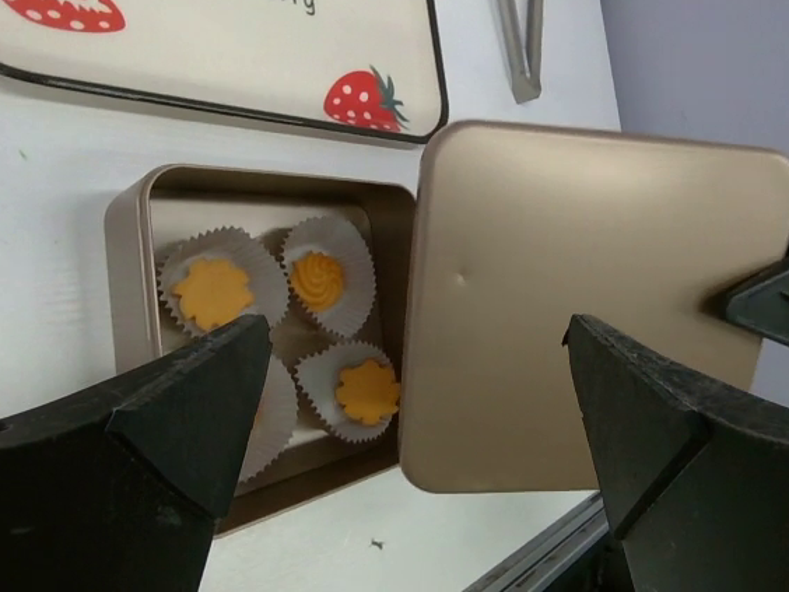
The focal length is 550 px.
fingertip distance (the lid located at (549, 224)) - 0.113 metres
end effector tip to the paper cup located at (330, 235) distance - 0.240 metres
